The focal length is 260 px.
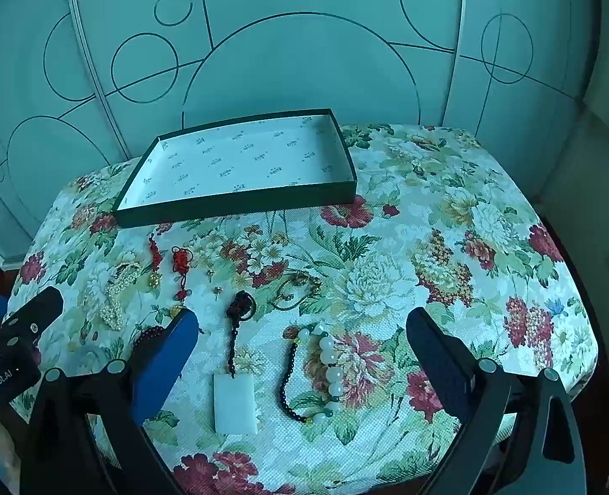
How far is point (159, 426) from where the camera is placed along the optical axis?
16.6cm

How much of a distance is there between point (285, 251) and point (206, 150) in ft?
0.885

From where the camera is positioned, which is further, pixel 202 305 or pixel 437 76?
pixel 437 76

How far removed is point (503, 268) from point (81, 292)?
1.757 ft

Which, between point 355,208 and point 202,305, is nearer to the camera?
point 202,305

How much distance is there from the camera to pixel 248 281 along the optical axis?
257 mm

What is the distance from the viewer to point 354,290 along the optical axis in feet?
0.801

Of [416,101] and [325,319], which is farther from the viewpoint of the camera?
[416,101]

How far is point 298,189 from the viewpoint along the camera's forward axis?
28.8cm

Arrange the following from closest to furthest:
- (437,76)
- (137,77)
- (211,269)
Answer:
(211,269) → (137,77) → (437,76)

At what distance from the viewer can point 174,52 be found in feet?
1.064

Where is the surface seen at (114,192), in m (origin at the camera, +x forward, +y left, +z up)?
(0.375, 0.345, 0.097)

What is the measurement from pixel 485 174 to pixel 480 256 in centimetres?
18.4

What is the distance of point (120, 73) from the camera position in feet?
1.062

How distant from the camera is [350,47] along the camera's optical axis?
356 millimetres

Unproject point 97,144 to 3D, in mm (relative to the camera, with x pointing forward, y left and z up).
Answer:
(430, 484, 235)

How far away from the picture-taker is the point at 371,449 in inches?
6.11

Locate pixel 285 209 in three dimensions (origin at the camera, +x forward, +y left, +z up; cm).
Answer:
(31.4, 2.3, 4.6)

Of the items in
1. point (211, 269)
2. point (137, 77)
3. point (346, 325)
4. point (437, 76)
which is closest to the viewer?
point (346, 325)

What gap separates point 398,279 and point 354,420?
5.51 inches

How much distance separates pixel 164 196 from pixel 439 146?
464 mm

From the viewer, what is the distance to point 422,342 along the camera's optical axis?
0.303 ft

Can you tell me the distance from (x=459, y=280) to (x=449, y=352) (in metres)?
0.205
